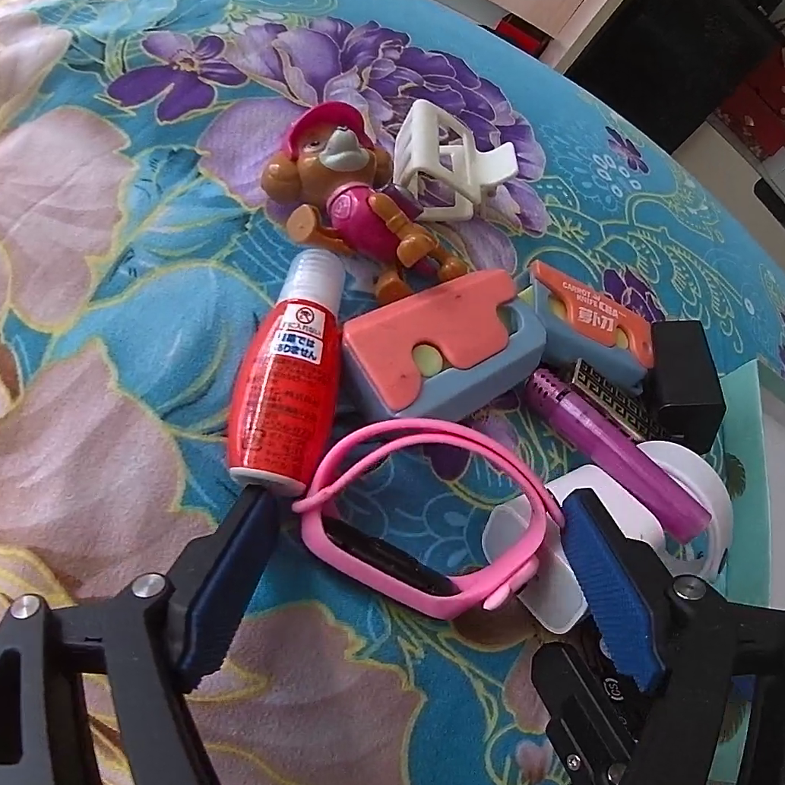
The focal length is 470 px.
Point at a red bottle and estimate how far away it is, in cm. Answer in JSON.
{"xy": [287, 386], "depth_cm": 11.8}
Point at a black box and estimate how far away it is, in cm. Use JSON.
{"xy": [686, 386], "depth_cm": 17.0}
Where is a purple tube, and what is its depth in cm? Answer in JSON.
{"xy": [614, 454], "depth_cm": 14.3}
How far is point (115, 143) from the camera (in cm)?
14.2
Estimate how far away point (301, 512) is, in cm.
11.2
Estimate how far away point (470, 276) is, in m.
0.161
